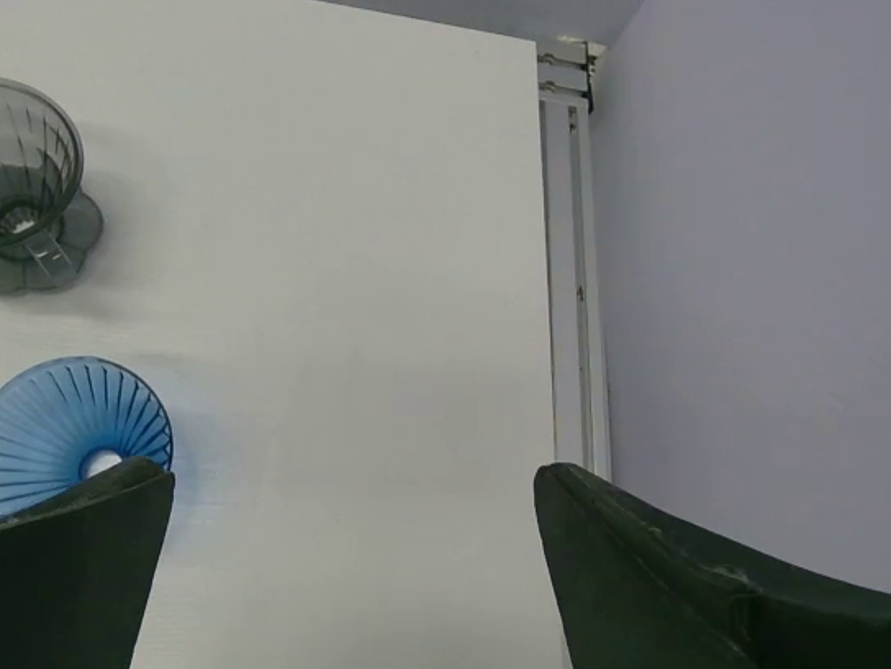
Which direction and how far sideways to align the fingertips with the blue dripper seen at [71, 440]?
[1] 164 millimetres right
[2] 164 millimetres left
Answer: [2]
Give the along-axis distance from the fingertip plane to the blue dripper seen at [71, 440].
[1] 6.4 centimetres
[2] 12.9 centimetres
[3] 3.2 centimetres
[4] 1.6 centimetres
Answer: [2]
